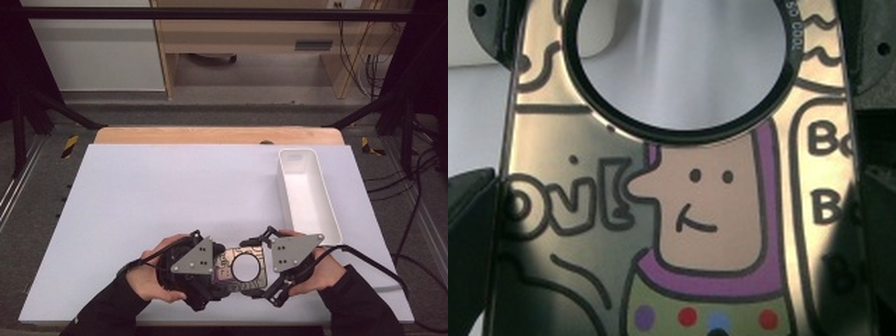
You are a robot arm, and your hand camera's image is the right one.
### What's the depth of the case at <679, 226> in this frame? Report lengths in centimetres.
8.6 centimetres

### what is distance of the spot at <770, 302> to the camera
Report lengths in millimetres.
83 millimetres

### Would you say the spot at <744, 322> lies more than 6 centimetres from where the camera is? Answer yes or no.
Yes

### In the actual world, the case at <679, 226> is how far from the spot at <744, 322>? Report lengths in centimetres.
2.1 centimetres

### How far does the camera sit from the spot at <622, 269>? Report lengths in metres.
0.083 metres

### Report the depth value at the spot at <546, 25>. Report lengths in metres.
0.097 metres

